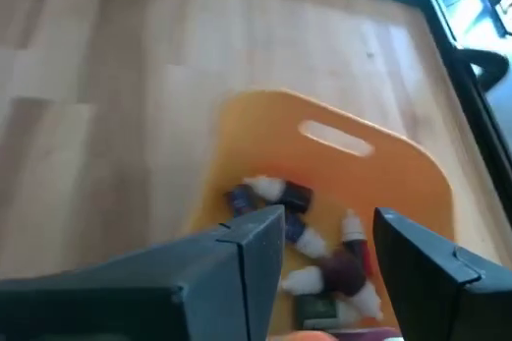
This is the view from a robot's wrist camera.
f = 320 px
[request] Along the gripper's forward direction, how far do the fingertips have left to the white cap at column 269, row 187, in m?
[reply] approx. 0.107 metres
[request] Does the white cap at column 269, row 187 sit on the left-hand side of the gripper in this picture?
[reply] yes
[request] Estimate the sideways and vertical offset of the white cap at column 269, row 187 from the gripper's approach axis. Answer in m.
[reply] left by 0.033 metres and down by 0.035 metres
